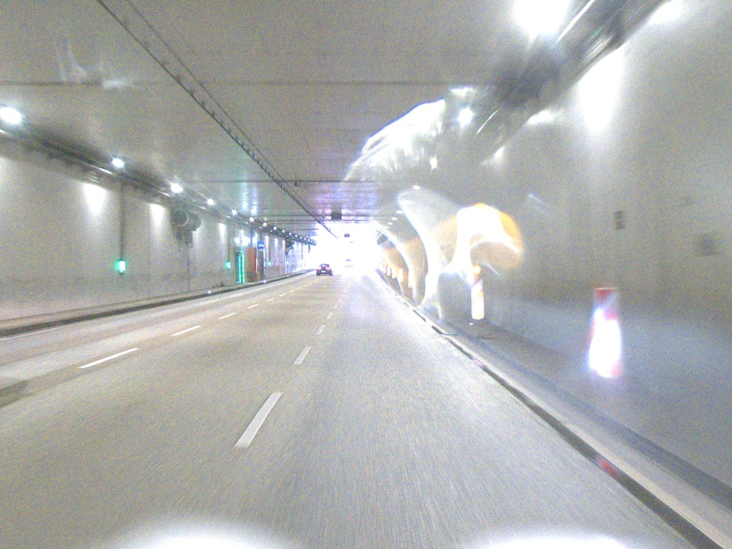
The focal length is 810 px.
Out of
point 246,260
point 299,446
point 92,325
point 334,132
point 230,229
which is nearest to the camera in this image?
point 299,446

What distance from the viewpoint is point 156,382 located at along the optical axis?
1070cm

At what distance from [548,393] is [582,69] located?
5.09 meters

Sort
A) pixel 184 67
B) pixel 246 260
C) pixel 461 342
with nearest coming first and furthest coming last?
pixel 184 67
pixel 461 342
pixel 246 260

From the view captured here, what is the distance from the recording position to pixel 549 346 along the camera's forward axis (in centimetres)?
1453

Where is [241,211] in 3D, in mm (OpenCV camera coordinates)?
(-8618, -4164, 55846)

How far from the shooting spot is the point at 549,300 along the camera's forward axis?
48.3 feet

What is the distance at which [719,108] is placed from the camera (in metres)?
7.69

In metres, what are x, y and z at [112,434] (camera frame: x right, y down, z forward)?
(-2.33, 1.40, 7.46)

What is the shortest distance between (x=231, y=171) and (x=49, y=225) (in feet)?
31.7

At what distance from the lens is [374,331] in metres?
19.7

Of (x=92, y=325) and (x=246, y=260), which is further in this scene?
(x=246, y=260)

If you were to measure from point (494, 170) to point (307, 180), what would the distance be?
53.0 ft

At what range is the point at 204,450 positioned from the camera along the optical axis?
22.4ft

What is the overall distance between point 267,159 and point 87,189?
613 cm

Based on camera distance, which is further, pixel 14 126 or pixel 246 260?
pixel 246 260

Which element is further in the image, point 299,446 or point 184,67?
point 184,67

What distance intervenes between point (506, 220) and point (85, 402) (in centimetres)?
1217

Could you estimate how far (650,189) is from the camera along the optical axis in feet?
31.2

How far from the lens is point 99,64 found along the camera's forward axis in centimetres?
1536

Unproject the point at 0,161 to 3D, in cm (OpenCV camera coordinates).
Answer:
(-921, -271, 2047)

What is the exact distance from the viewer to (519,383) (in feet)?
36.1

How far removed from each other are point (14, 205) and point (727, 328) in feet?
61.6
